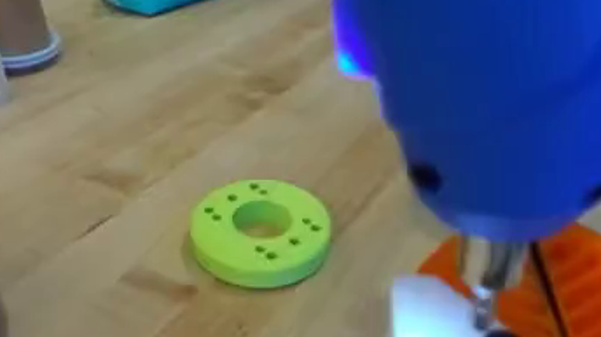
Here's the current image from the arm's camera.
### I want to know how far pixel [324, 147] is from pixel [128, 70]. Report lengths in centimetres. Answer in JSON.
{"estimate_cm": 20}

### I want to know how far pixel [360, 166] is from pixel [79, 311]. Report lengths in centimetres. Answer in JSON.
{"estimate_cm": 23}

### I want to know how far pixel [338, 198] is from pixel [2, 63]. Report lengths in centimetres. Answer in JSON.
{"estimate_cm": 31}

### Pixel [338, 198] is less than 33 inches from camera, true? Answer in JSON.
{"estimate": true}

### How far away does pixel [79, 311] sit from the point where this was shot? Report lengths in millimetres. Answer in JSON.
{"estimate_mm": 362}

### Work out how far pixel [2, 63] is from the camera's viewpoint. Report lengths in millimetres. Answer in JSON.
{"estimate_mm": 562}

